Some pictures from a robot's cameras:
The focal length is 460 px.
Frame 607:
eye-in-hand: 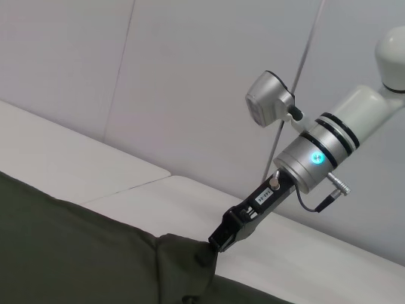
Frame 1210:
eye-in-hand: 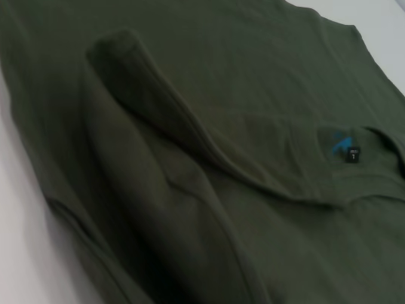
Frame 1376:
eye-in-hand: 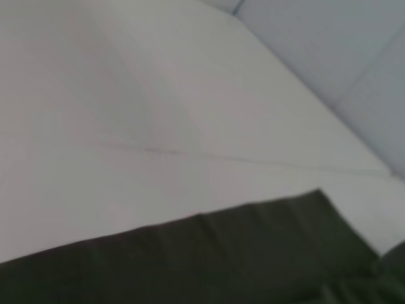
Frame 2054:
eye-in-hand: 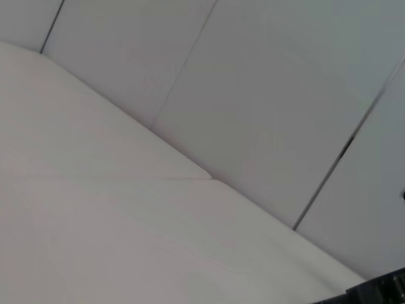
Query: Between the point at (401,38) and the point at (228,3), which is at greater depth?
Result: the point at (228,3)
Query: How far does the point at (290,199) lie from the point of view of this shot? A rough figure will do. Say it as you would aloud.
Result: eighty-five centimetres
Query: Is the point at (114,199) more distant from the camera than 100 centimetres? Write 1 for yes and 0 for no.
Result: 0
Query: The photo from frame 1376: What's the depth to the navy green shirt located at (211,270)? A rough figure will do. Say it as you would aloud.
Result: thirty-six centimetres
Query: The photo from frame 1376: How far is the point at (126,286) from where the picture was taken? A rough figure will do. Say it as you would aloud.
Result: thirty centimetres
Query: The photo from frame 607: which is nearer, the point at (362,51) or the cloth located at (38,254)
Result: the cloth located at (38,254)
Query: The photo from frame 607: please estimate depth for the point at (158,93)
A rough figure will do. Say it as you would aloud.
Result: ninety-four centimetres
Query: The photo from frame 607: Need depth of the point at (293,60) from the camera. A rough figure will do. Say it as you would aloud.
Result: eighty-three centimetres
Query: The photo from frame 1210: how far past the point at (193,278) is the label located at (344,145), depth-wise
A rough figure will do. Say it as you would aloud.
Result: twenty centimetres
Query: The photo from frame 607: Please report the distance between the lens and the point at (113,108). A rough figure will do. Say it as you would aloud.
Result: ninety-nine centimetres
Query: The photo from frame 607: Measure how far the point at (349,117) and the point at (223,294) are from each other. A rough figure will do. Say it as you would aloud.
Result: twenty-five centimetres
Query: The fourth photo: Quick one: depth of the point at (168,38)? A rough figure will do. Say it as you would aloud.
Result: ninety-six centimetres
